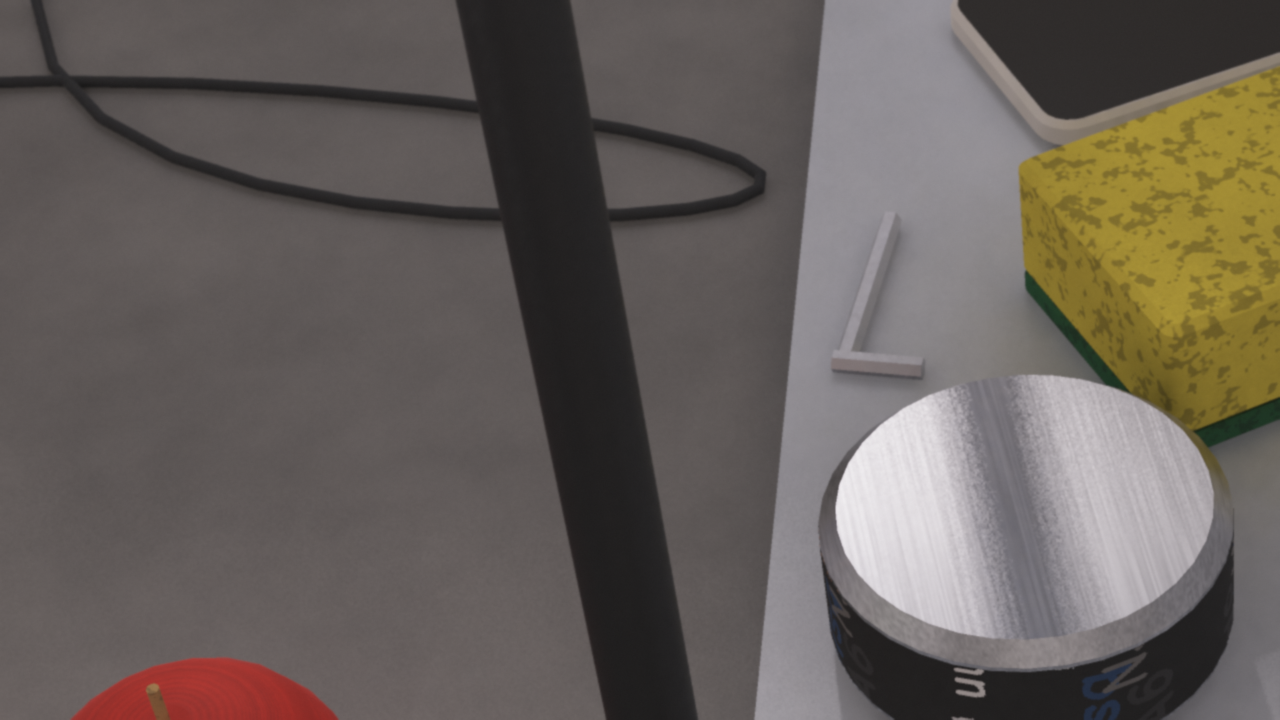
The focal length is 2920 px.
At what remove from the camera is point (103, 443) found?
0.722 meters

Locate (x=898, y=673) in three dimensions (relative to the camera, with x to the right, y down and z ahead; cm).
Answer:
(5.2, 6.3, 58.8)

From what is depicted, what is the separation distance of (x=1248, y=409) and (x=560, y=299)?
0.282 m

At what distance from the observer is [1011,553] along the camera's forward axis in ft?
1.933

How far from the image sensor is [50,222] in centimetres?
79.3

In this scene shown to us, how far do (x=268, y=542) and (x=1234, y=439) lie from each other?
0.225 metres

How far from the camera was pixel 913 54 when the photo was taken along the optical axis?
0.779 meters

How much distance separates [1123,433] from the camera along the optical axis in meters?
0.611

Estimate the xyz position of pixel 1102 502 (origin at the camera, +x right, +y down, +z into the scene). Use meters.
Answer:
(0.094, 0.029, 0.597)

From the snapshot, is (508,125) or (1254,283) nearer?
(508,125)

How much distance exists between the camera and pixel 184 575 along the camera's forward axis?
684 mm

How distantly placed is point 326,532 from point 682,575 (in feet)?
0.288

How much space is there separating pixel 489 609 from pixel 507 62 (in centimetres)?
29.3

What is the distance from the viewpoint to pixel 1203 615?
1.915ft

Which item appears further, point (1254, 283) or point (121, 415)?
point (121, 415)

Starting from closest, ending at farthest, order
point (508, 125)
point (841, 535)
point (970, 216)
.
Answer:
point (508, 125), point (841, 535), point (970, 216)

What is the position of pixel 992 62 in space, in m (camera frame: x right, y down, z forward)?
(0.092, -0.077, 0.761)

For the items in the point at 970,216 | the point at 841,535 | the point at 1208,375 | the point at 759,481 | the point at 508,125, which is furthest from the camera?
the point at 970,216

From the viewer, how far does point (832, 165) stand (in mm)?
748

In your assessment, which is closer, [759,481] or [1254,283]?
[1254,283]

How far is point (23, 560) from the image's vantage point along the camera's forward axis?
0.695 meters

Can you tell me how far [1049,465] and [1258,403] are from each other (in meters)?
0.070

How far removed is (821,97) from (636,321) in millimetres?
87
